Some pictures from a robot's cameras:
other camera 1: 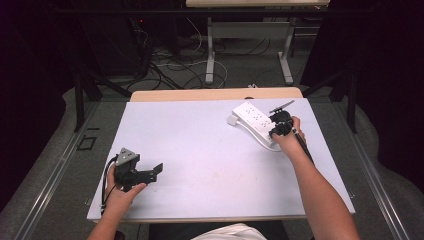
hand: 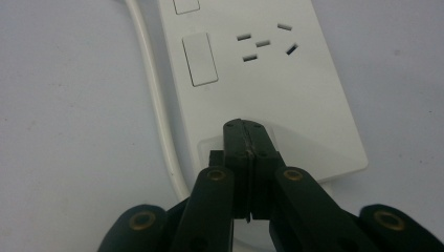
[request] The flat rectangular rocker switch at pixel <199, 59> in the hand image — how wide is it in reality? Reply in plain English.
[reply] I'd estimate 0.5 in.
